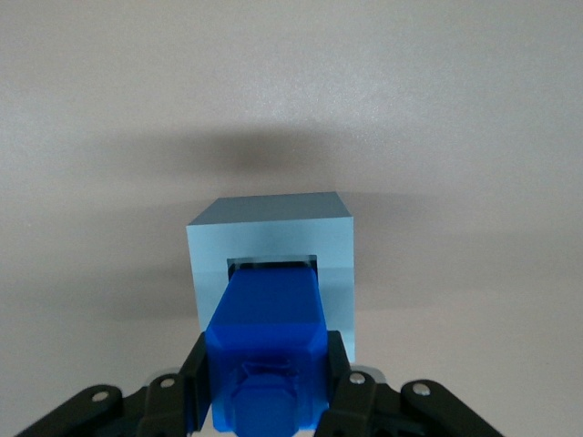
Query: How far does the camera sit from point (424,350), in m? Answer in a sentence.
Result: In this image, the depth of point (424,350) is roughly 0.298m.
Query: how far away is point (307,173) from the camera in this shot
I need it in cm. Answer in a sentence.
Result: Point (307,173) is at a depth of 26.1cm.
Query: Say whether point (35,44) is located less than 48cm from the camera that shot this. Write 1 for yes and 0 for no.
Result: 1
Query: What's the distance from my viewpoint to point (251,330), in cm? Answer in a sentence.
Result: Point (251,330) has a depth from the camera of 13.2cm.
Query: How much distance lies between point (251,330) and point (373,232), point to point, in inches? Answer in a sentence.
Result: The distance separating point (251,330) and point (373,232) is roughly 6.4in.
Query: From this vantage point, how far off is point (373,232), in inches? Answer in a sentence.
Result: The depth of point (373,232) is 10.7in.
